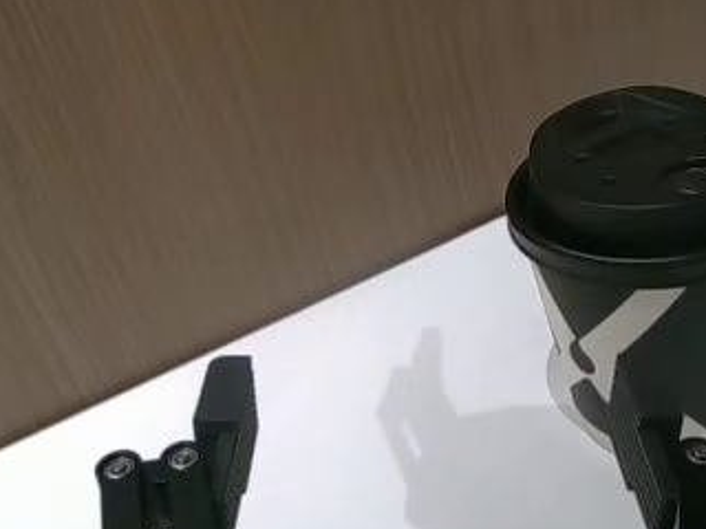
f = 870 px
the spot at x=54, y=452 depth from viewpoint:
0.372 m
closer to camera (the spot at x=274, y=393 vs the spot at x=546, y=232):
the spot at x=546, y=232
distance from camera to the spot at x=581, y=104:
0.276 m
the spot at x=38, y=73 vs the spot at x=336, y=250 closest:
the spot at x=38, y=73
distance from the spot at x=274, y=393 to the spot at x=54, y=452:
0.094 m
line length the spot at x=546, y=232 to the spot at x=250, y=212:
0.173 m
